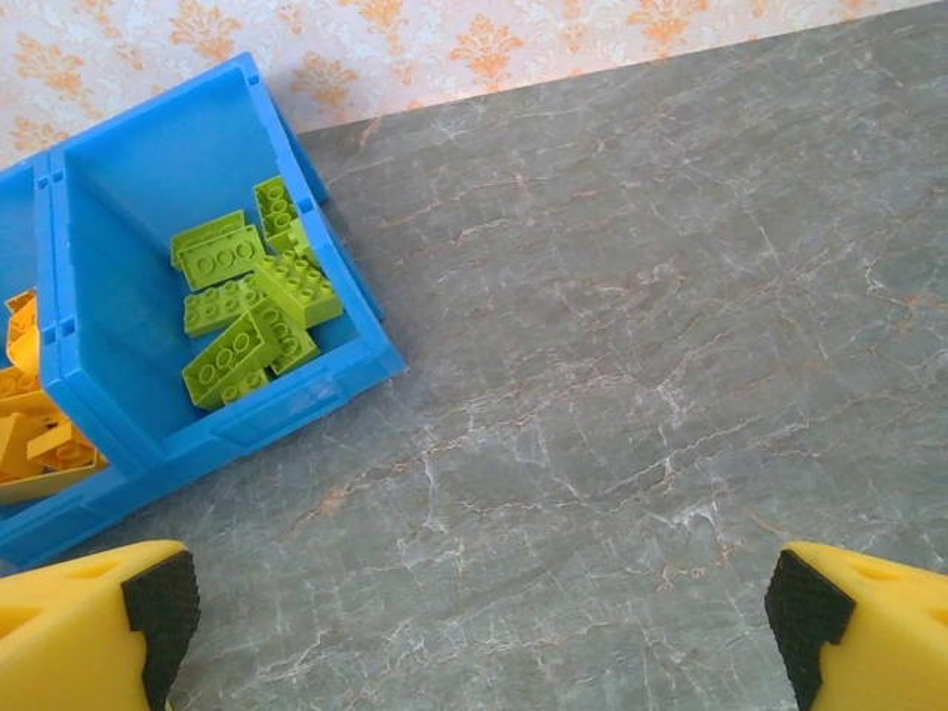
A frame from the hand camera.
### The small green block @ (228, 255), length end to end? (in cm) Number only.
6.5

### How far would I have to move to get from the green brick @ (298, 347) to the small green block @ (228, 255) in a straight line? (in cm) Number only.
11.2

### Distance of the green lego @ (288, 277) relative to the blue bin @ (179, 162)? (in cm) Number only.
12.9

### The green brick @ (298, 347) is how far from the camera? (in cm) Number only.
38.9

